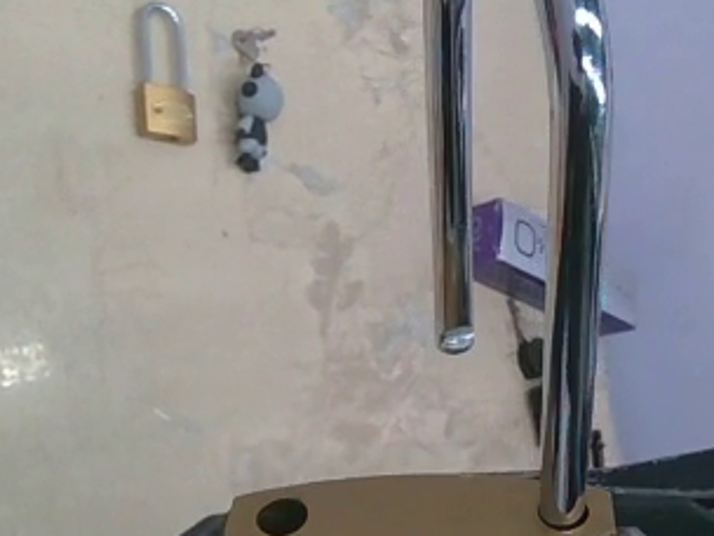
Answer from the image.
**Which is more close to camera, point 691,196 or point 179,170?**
point 179,170

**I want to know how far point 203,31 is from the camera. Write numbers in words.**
twenty-one inches

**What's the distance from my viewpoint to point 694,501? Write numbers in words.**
eight inches

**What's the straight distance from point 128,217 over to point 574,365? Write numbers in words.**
sixteen inches

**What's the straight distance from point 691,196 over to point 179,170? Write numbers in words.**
eighteen inches

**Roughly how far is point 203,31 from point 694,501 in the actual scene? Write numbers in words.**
seventeen inches

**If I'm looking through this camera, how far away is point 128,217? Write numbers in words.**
nineteen inches

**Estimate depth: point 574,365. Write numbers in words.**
four inches

